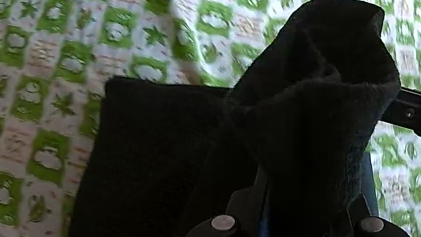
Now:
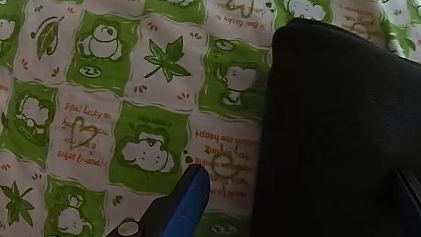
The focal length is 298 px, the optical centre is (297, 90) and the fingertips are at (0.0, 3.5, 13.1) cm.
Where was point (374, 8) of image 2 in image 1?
[194, 68]
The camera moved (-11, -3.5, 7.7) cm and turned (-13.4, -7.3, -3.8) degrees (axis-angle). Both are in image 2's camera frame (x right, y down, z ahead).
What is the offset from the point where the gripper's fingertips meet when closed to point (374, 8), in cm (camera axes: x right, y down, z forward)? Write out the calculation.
Match in image 1: (194, 68)
Lens distortion: small
Without the rotation = (194, 68) rotated by (13.4, 7.3, 3.8) degrees = (235, -8)
Parallax in x = 235 - 374 = -139 px
Pixels from centre = 235 - 297 = -62 px
Depth = (focal length · move right - pixels from centre · move ahead) / parallax = (298 · (-11) - (-62) · 7.7) / (-139) = (-3278 - (-477.4)) / (-139) = -2800.6 / (-139) = 20.1 cm
Right of the camera ≈ 5.5 cm
Down from the camera ≈ -5.8 cm
Offset = (right, down, depth) - fingertips = (5.5, -5.8, 20.1) - (0.0, 3.5, 13.1) = (5.5, -9.3, 7.0) cm
Would closing now pinch that exact spot? no
